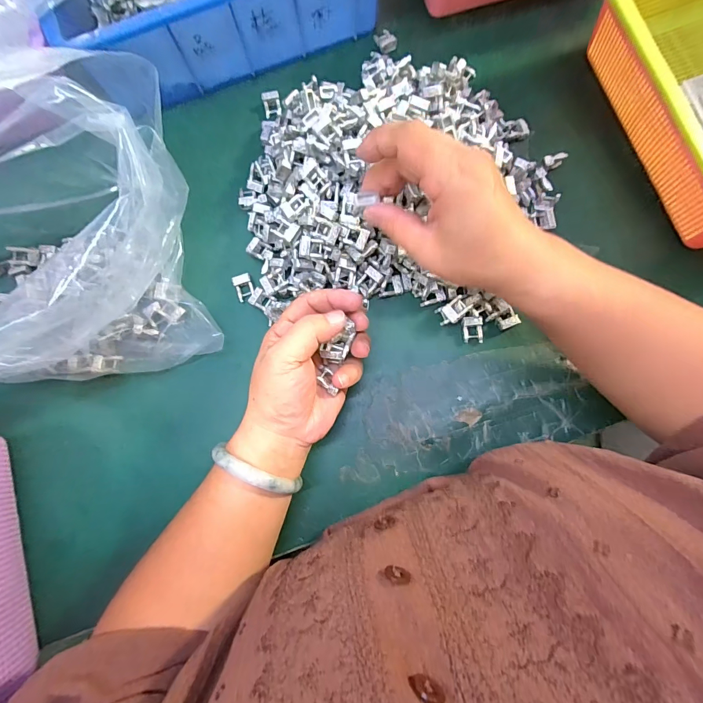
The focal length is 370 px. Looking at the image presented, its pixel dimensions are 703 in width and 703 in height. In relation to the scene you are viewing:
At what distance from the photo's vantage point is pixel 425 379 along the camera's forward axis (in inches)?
12.63

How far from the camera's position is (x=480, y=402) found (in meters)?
0.312

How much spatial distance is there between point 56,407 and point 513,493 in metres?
0.372

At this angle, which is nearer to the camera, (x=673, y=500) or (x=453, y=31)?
(x=673, y=500)

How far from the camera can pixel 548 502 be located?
0.188 metres

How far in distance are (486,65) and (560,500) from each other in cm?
40.9

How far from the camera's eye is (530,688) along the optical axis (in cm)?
13.8

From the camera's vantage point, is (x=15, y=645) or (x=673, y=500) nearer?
(x=673, y=500)

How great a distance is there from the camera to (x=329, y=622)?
16.8cm

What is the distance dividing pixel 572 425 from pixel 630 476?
0.112m

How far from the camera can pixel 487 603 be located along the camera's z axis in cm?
16.7

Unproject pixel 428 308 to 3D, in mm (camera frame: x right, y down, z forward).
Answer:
(68, -38, 328)

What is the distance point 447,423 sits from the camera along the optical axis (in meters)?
0.311

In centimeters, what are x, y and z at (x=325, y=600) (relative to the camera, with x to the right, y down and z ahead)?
(-1.2, 11.9, 17.7)

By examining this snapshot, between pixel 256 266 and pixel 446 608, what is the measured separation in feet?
0.962

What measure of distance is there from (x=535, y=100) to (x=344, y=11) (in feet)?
0.658

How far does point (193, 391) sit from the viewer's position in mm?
337

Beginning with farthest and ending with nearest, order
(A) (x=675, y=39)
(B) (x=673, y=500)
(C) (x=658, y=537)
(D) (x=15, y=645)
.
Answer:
(A) (x=675, y=39)
(D) (x=15, y=645)
(B) (x=673, y=500)
(C) (x=658, y=537)

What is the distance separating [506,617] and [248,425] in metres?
0.176

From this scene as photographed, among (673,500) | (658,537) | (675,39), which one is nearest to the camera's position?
(658,537)

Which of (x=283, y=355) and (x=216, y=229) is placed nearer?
(x=283, y=355)

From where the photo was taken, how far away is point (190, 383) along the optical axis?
0.337 metres

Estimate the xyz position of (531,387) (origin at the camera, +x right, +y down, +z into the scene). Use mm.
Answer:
(151, 30, 314)
